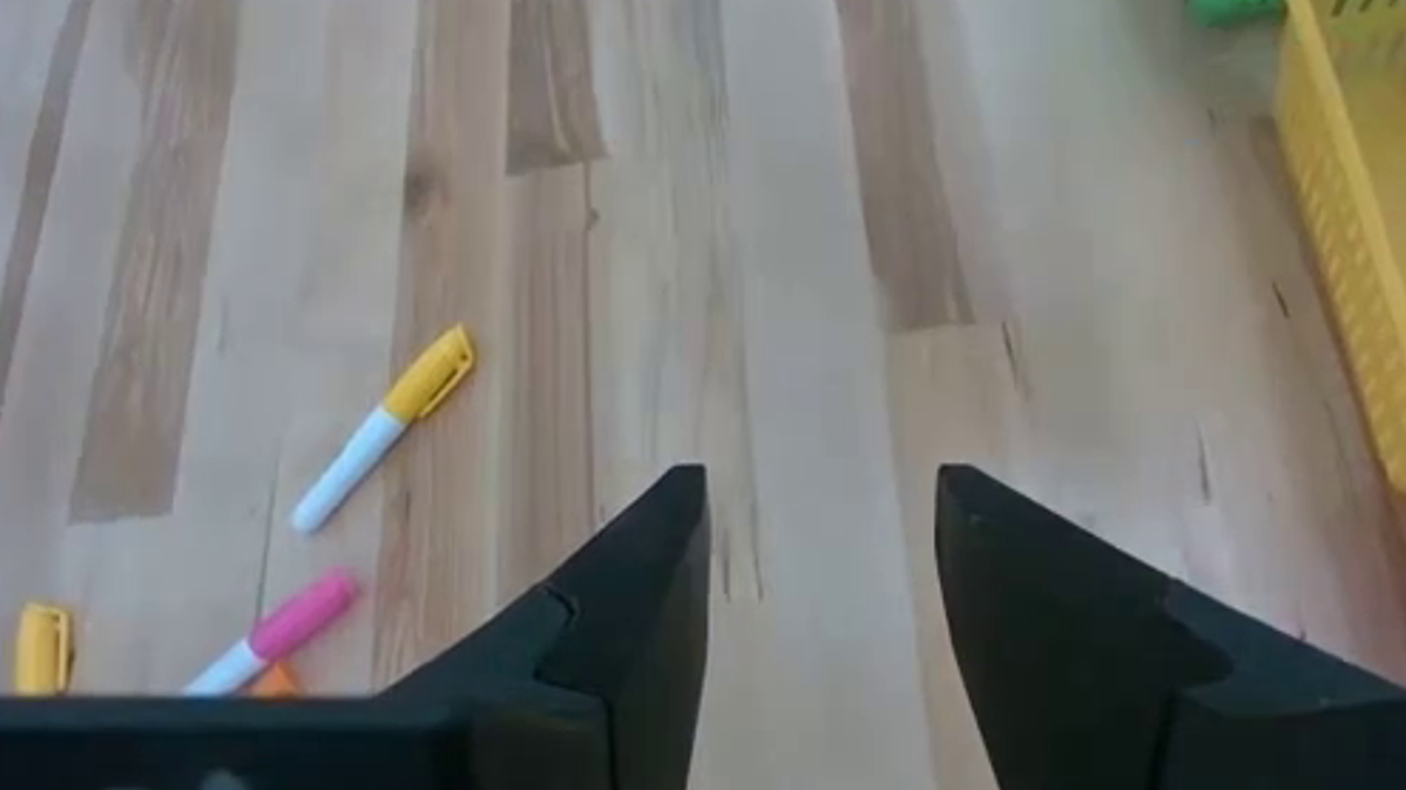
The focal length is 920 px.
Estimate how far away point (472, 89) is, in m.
0.37
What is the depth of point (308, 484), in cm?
32.7
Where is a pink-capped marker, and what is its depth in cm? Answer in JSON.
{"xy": [311, 612], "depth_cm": 29.8}
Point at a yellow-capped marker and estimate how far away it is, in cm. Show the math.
Location: (436, 373)
Endpoints: (295, 529), (466, 339)
Span in pixels = √((466 − 295)² + (529 − 339)²) = 256 px
Actual span ≈ 8.8 cm
Depth = focal length × actual span / span in pixels = 920 × 8.8 / 256 = 31.6 cm
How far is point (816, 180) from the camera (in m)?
0.32
